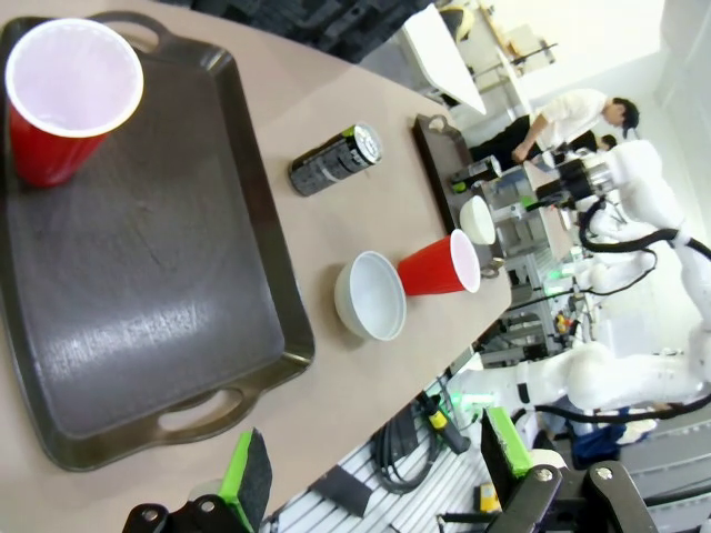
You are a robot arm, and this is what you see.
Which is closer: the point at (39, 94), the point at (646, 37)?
The point at (39, 94).

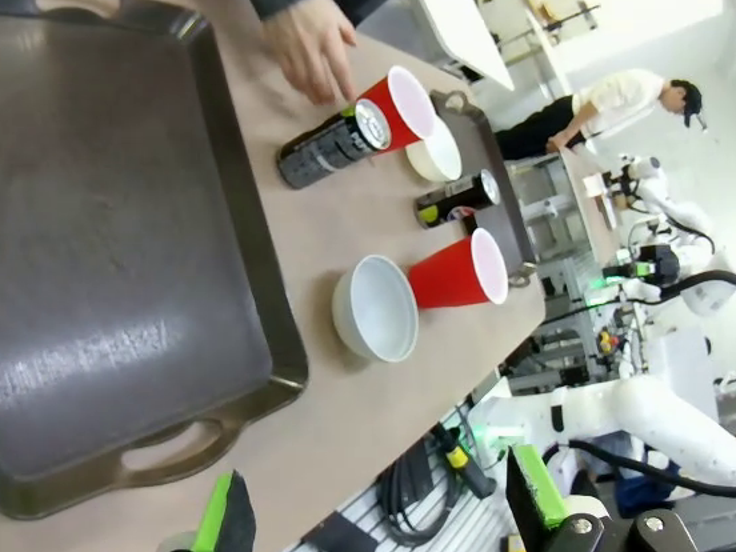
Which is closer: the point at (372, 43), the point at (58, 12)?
The point at (58, 12).

